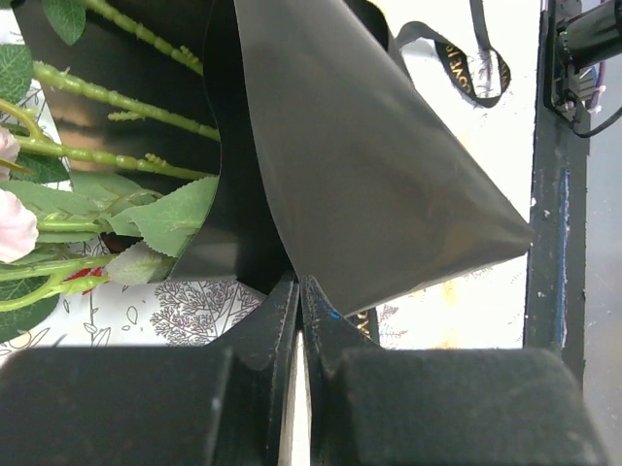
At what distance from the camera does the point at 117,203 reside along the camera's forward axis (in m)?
0.166

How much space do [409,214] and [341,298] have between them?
0.057 metres

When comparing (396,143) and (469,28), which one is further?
(469,28)

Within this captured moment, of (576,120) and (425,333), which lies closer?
(425,333)

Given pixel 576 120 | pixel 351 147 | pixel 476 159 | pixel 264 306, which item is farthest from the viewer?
pixel 576 120

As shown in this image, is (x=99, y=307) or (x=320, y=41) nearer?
(x=320, y=41)

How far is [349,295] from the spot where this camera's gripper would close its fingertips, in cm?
4.2

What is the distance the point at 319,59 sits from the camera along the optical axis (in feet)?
0.457

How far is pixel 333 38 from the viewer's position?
14.4 centimetres

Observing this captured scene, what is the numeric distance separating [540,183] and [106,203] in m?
0.433

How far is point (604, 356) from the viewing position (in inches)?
18.06

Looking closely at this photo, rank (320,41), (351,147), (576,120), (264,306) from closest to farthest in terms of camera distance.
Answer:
1. (264,306)
2. (320,41)
3. (351,147)
4. (576,120)

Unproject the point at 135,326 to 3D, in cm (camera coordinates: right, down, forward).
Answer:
(-8.0, 4.3, 18.1)

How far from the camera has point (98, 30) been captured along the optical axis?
18.3 cm

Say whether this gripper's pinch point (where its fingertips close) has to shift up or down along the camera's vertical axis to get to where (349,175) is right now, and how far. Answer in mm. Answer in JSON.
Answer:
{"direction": "up", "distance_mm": 44}

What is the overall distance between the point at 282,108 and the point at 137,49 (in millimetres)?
109

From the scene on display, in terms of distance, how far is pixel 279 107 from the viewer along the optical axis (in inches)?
5.24

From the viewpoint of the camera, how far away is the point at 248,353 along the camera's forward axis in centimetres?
7.3

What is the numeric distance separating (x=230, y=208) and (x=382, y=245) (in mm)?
80

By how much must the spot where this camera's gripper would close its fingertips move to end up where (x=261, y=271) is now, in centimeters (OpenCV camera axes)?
(-1.6, -0.3, 1.5)

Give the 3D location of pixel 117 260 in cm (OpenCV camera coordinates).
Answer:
(-6.8, 0.9, 13.9)

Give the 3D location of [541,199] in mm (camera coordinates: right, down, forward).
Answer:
(262, -41, 415)

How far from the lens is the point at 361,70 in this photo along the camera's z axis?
155mm

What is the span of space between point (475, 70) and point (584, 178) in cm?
23.8

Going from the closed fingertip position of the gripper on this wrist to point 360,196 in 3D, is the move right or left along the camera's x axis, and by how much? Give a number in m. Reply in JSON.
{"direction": "right", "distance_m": 0.027}

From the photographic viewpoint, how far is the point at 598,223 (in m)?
0.489

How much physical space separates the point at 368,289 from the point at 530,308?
0.273 m
